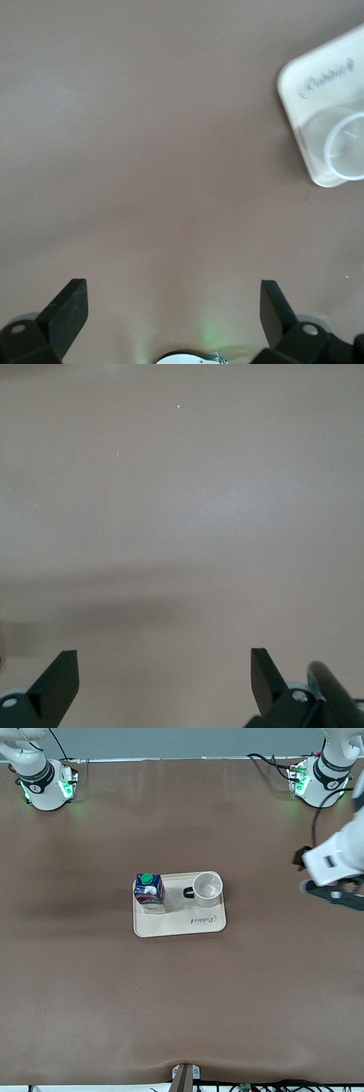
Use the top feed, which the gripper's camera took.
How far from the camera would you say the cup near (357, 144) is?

47.0 cm

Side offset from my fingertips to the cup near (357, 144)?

27.6 cm right

